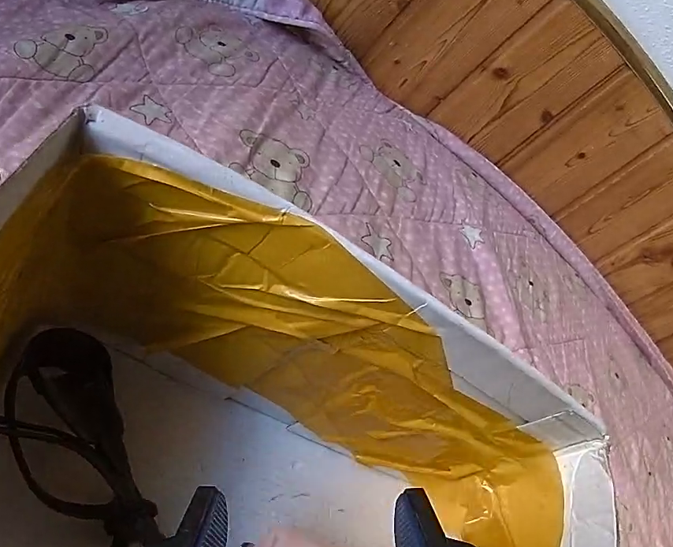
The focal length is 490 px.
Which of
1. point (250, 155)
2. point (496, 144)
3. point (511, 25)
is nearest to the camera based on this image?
point (250, 155)

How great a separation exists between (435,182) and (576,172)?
184mm

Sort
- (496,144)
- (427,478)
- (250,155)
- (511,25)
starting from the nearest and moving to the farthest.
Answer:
(427,478) → (250,155) → (511,25) → (496,144)

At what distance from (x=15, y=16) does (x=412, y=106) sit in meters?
0.383

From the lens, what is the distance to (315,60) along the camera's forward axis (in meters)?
0.432

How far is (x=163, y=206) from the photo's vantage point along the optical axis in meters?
0.126

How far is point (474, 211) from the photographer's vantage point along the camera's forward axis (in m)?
0.450

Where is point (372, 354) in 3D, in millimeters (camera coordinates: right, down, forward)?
(13, 28, 166)

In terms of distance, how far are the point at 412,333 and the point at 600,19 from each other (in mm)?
412

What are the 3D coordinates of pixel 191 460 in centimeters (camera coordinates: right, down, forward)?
(-6.3, 7.9, 19.1)

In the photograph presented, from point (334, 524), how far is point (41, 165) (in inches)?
7.95

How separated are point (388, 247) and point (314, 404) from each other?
0.555 feet

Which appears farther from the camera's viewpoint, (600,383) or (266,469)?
(600,383)

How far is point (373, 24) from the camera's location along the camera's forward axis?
1.450 feet

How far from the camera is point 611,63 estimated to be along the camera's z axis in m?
0.392

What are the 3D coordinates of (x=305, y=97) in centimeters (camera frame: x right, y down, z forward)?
(-2.4, -14.9, 38.7)

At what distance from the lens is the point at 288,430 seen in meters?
0.226

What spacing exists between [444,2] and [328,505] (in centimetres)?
43.7

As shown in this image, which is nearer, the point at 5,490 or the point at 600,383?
the point at 5,490

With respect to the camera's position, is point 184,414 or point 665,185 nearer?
point 184,414

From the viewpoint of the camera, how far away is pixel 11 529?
0.133m

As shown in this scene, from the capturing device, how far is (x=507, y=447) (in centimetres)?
19.6

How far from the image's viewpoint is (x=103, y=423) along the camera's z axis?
0.154m
